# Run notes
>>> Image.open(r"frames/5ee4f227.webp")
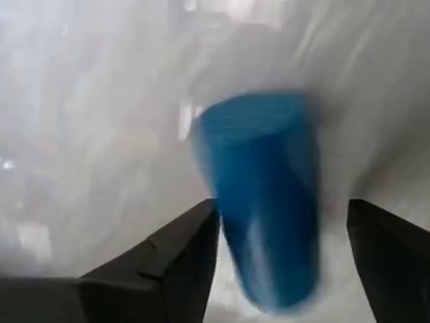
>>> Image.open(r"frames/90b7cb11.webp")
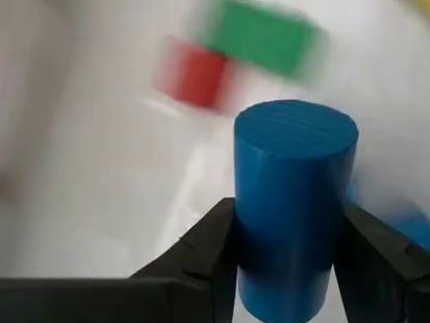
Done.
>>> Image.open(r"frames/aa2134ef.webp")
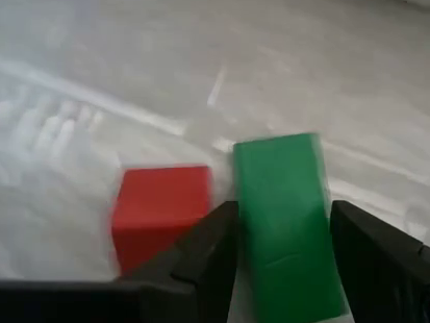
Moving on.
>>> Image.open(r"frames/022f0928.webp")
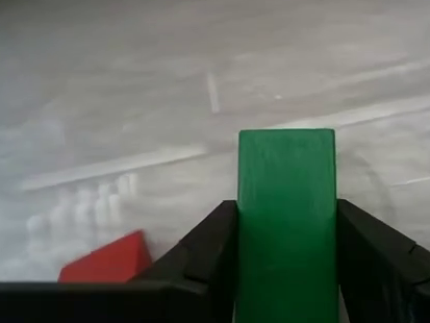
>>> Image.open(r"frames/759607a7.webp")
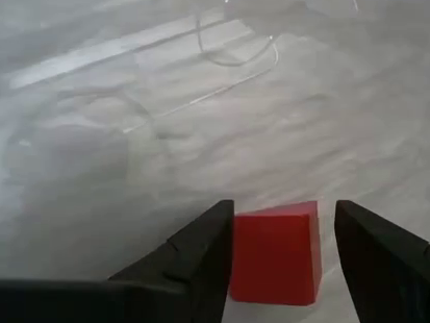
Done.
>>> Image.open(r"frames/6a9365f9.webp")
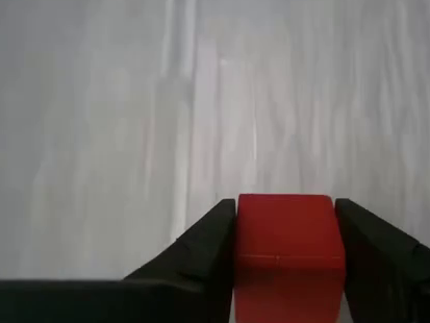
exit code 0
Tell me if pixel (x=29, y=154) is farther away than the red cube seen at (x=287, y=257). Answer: Yep.
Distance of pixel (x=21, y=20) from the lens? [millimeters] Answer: 174 mm.
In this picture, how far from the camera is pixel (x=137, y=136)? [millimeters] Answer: 143 mm.
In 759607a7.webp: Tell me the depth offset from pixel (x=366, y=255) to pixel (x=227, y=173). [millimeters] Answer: 44 mm.
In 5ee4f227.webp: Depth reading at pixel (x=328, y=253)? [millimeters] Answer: 124 mm.
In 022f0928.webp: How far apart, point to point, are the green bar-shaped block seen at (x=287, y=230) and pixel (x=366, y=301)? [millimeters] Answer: 26 mm.
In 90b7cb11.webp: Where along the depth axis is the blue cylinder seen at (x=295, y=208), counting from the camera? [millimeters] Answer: 72 mm.
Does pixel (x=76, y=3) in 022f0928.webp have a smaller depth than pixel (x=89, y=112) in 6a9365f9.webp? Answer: Yep.
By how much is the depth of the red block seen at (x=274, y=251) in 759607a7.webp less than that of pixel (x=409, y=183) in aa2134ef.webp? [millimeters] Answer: 21 mm.
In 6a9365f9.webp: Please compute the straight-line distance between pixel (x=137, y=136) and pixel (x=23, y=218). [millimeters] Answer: 55 mm.
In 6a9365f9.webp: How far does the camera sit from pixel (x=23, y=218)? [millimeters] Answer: 141 mm.
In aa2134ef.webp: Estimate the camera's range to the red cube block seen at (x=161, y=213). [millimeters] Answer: 101 mm.
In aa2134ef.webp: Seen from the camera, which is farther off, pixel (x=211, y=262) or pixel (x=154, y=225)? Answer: Pixel (x=154, y=225).
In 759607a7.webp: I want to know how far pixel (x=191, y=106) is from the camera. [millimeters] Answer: 116 mm.
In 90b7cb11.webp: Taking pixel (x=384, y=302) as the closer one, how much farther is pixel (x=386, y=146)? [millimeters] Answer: 105 mm.
